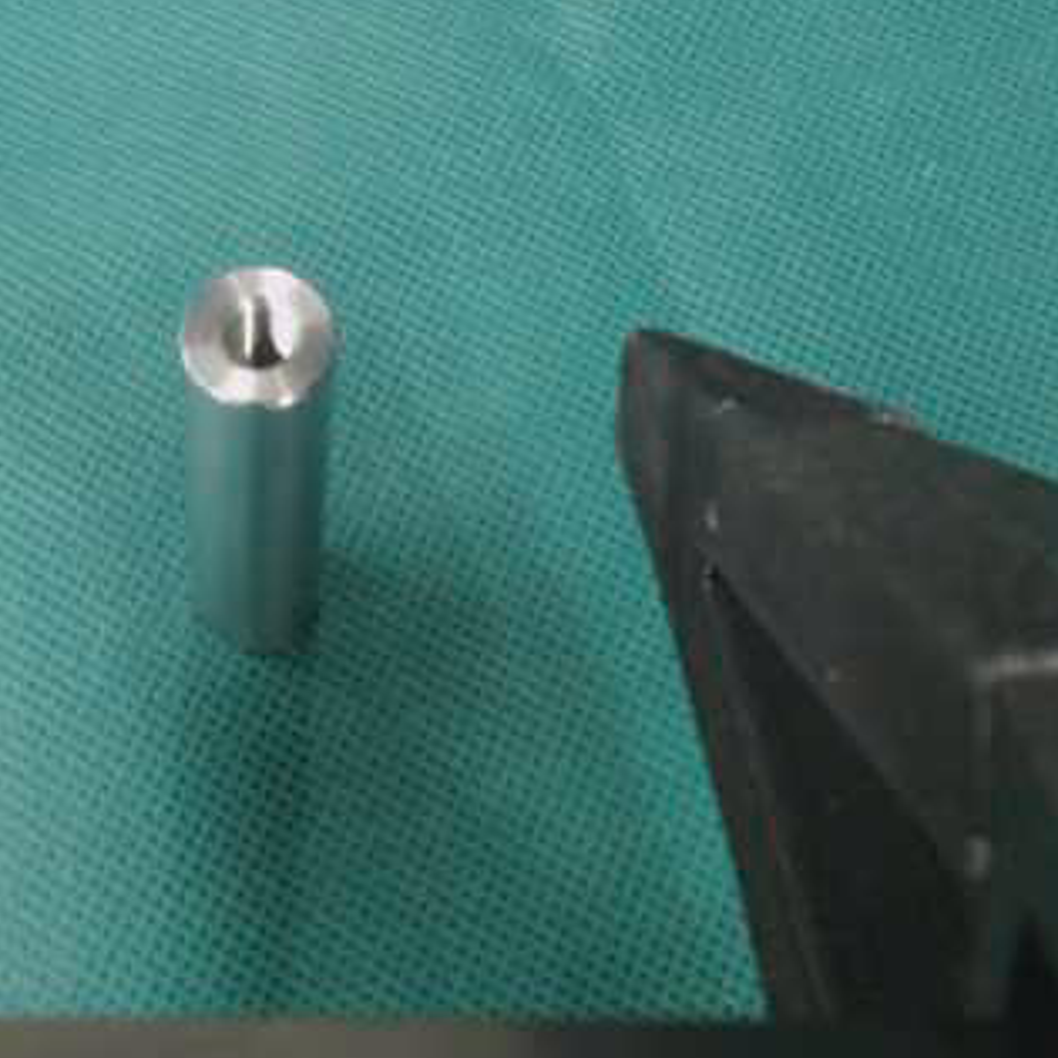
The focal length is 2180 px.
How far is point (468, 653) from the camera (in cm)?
19.6
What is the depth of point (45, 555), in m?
0.200
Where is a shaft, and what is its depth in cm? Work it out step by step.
Position in the image: (253, 458)
Endpoints: (186, 460), (324, 460)
Apparent size = 324 − 186 = 138 px
Real size ≈ 1.1 cm
Depth = focal length × real size / apparent size = 2180 × 1.1 / 138 = 17.4 cm
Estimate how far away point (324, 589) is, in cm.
19.9
